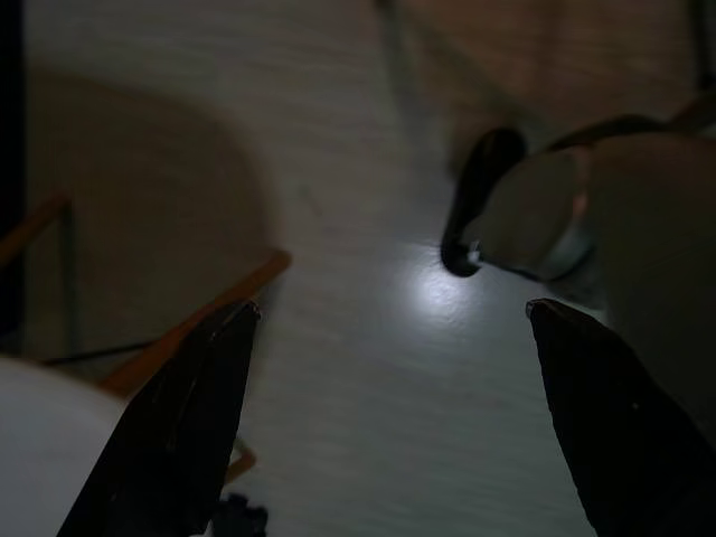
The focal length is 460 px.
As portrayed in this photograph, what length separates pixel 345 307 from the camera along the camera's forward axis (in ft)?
2.231

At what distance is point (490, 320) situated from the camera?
0.642 meters

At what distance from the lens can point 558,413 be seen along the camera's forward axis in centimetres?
9.7

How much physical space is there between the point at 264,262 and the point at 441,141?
309 millimetres

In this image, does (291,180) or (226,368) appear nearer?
(226,368)

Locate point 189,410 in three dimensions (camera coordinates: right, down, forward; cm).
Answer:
(-2.7, 2.3, 7.2)

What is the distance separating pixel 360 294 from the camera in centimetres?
67.1

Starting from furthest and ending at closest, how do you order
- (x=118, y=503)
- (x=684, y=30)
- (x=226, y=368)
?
(x=684, y=30) → (x=226, y=368) → (x=118, y=503)

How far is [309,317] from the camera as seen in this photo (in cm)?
69.6

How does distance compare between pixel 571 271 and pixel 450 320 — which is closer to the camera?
pixel 571 271

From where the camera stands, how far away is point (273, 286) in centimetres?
69.6

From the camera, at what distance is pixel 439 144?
59.8 cm

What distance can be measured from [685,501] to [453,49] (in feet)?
1.930

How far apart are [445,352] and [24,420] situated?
1.731 ft

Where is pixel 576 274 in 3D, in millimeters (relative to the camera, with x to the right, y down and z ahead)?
(124, 4, 263)

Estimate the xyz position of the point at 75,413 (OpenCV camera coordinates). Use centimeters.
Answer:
(-15.0, 7.7, 23.8)

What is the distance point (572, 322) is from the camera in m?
0.093

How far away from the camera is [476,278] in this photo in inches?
24.93

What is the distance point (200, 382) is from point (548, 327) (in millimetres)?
75

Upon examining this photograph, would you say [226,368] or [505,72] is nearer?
[226,368]

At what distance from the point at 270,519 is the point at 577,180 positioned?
2.713ft

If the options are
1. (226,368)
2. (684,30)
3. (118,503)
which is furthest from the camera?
(684,30)
